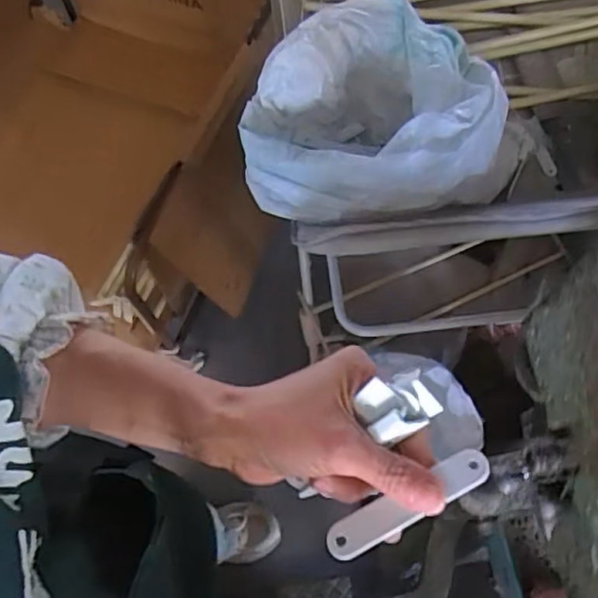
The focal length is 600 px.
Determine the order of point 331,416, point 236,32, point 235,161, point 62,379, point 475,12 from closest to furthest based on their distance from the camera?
point 331,416 < point 62,379 < point 475,12 < point 235,161 < point 236,32

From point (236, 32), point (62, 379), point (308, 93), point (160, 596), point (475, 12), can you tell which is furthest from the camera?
point (236, 32)

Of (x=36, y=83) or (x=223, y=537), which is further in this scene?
(x=36, y=83)

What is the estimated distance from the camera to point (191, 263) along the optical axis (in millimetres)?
1098

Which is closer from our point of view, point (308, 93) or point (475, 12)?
point (308, 93)

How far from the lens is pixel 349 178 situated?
0.62 metres

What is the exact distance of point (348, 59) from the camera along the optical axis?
664 mm

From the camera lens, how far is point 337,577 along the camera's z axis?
116.9 centimetres

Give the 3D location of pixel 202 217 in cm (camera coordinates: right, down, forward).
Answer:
(-16.4, -14.4, 104.8)

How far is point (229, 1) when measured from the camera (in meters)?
1.39

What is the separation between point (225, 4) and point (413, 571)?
1.30 meters

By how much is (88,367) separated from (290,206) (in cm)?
38.5

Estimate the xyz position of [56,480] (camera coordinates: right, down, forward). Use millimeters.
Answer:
(-167, 125, 444)

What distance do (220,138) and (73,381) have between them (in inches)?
28.33

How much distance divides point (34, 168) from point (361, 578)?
1.35 metres

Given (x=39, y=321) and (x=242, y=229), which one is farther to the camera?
(x=242, y=229)

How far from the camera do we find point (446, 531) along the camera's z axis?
45.51 inches

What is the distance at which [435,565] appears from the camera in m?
1.14

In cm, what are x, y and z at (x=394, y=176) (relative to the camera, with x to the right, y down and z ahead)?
(9.8, -12.6, 59.7)

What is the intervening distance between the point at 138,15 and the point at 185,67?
17.7 centimetres

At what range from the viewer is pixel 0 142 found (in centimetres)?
169.8

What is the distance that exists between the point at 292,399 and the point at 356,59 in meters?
0.48

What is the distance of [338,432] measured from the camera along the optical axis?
300mm
